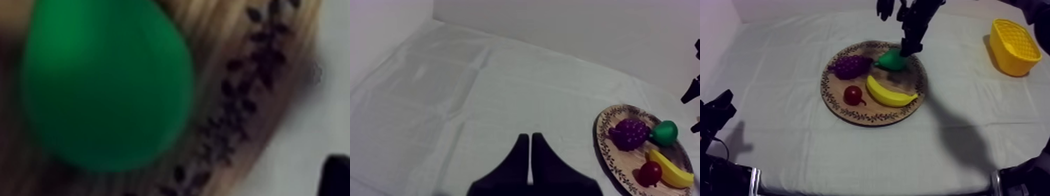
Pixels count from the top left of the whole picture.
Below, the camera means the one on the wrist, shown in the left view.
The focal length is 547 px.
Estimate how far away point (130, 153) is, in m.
0.182
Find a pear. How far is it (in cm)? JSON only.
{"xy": [102, 59], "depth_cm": 17.1}
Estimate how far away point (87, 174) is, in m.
0.220
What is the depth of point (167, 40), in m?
0.178
